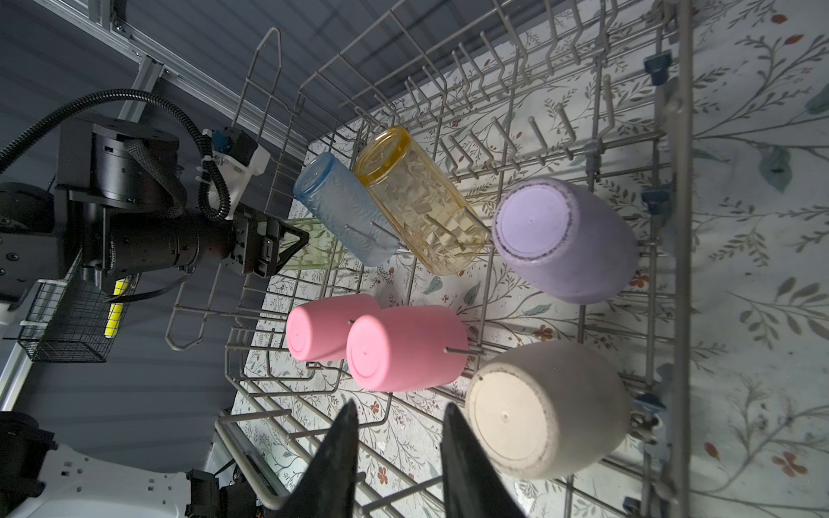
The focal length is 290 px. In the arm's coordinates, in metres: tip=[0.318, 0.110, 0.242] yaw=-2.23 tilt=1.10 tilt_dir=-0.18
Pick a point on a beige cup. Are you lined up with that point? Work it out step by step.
Beige cup: pixel (548, 398)
Spot straight below the gripper: (403, 419)
Error right in the image ~ 0.019 m
Error up in the image ~ 0.008 m
Image right, in the arm's axes = (cos(yaw), sin(yaw)) = (cos(-2.23), sin(-2.23)) = (-0.612, -0.790)
Image up, in the arm's axes = (-sin(yaw), cos(yaw)) = (0.790, -0.612)
Move = error right * image right + error up * image up = 0.019 * (-0.612, -0.790) + 0.008 * (0.790, -0.612) = (-0.005, -0.020) m
Goal = tip + move = (0.318, 0.110) + (-0.005, -0.020) = (0.313, 0.090) m
Distance to move = sqrt((-0.005)**2 + (-0.020)**2) = 0.021 m
Lined up (within 0.02 m)? 0.021 >= 0.02, so no
